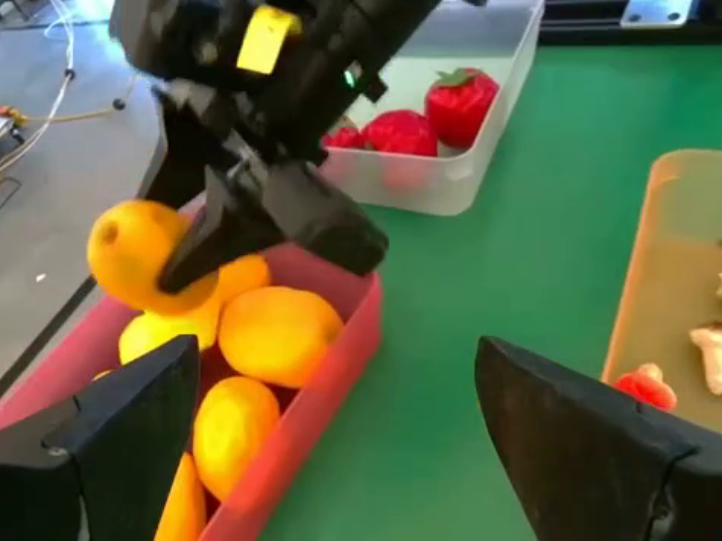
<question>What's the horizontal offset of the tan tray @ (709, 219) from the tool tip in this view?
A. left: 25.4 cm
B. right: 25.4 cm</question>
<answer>B</answer>
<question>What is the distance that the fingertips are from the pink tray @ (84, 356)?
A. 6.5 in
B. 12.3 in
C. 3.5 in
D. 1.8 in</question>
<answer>B</answer>
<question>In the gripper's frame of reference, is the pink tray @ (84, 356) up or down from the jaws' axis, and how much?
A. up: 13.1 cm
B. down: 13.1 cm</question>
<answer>B</answer>
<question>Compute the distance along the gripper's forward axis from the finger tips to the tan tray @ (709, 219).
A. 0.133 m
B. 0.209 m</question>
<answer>B</answer>
